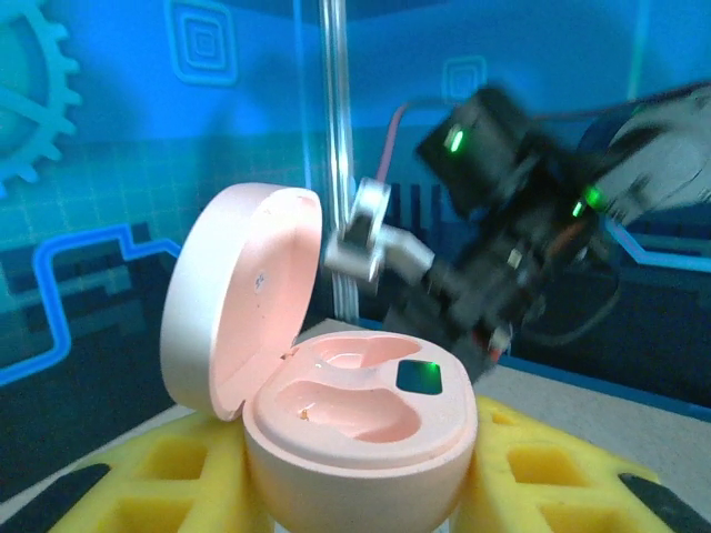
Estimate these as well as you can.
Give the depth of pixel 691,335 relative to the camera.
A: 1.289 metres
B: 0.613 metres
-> B: 0.613 metres
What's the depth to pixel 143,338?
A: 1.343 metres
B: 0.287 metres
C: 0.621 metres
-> C: 0.621 metres
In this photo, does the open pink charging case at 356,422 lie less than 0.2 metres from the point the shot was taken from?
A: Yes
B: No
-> A: Yes
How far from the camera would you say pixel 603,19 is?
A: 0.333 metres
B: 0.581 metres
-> B: 0.581 metres
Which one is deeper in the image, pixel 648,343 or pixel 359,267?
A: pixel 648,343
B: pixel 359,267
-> A: pixel 648,343
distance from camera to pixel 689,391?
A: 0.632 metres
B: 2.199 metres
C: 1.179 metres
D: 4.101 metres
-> A: 0.632 metres
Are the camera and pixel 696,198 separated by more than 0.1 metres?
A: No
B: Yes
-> B: Yes
